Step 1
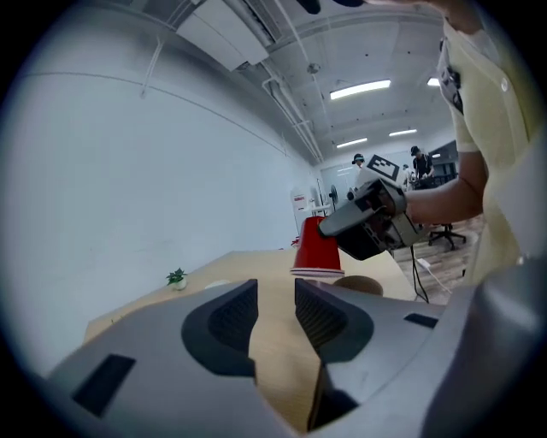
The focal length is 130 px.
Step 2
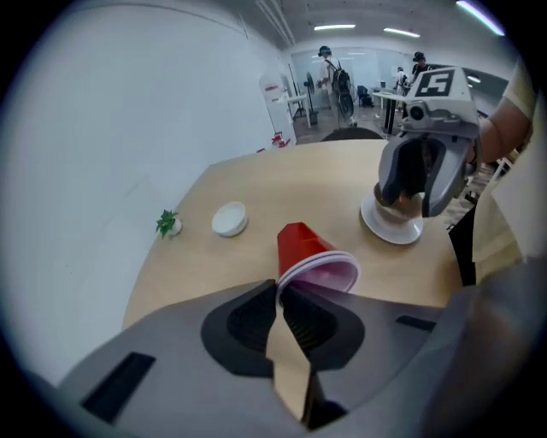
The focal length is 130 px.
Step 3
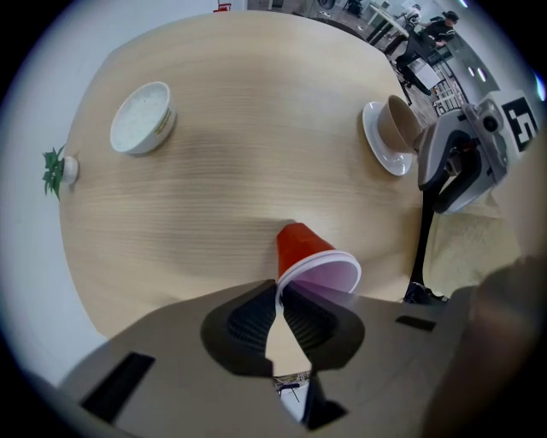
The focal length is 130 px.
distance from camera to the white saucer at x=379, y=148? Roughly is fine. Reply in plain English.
7 inches, roughly.
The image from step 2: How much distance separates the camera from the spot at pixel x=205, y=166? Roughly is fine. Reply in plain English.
About 30 inches.
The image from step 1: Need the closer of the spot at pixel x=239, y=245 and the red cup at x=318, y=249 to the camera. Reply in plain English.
That would be the red cup at x=318, y=249.
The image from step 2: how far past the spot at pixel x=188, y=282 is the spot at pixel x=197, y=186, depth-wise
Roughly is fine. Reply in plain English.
Depth difference is 13 inches.
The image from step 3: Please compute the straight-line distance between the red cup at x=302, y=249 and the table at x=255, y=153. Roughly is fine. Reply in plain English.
I'd say 5 inches.
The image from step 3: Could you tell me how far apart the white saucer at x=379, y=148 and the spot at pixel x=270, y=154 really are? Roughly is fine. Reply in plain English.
Looks like 8 inches.
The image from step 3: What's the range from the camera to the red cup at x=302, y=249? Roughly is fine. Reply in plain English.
The camera is 5 inches from the red cup at x=302, y=249.
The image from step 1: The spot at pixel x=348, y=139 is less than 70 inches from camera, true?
No
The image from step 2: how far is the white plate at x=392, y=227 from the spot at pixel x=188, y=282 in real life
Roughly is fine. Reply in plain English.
Straight line: 21 inches.
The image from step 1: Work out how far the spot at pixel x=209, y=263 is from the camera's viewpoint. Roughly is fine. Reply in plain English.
It's 31 inches away.
